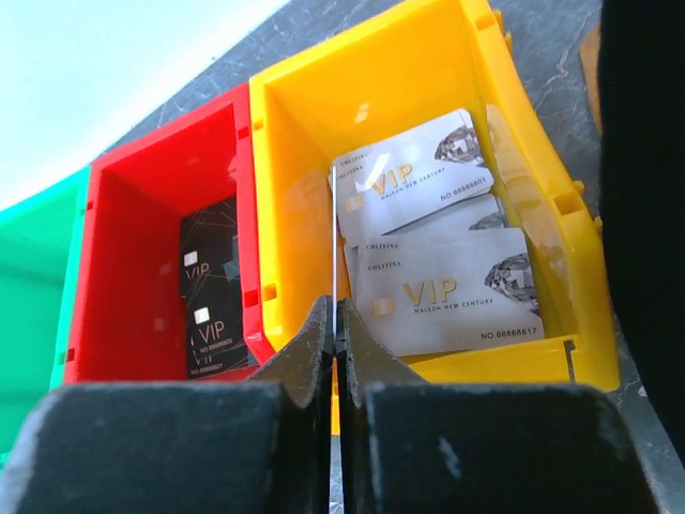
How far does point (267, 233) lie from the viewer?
0.181 m

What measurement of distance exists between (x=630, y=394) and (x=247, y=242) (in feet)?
0.575

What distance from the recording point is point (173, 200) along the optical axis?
290 mm

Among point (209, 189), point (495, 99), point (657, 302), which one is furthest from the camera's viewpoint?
point (209, 189)

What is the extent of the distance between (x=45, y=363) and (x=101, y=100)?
250mm

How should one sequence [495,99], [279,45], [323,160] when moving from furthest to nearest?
[279,45], [323,160], [495,99]

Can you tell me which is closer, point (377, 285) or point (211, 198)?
point (377, 285)

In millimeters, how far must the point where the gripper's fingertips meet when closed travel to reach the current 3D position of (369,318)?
75

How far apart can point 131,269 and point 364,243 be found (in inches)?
5.65

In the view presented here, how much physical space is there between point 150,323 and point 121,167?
98 mm

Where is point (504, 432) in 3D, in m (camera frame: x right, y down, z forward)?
(0.012, 0.013, 0.032)

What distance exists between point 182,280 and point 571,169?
0.246 meters

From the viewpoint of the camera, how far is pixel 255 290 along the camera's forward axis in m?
0.175

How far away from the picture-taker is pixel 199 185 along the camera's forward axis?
0.280 m

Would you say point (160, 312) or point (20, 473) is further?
point (160, 312)

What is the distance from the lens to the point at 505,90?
0.525 feet

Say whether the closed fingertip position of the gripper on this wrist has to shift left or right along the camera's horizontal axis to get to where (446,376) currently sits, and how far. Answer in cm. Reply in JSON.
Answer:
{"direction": "right", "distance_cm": 4.4}

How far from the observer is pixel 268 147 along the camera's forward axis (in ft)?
0.653

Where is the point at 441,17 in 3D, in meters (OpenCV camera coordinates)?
(0.047, -0.113, 0.196)

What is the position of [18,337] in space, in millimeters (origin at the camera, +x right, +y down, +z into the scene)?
(-231, 57, 297)

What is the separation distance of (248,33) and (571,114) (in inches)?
11.21

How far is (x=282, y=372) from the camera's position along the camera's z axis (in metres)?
0.084

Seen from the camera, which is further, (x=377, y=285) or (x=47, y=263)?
(x=47, y=263)

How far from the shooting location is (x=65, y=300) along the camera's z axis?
0.230 metres

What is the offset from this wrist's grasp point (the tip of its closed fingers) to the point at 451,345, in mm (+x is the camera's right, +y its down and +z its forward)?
(55, 24, 50)

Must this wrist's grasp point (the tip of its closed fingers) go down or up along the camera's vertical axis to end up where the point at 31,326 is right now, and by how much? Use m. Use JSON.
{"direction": "down", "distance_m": 0.032}

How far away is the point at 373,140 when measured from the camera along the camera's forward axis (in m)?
0.257
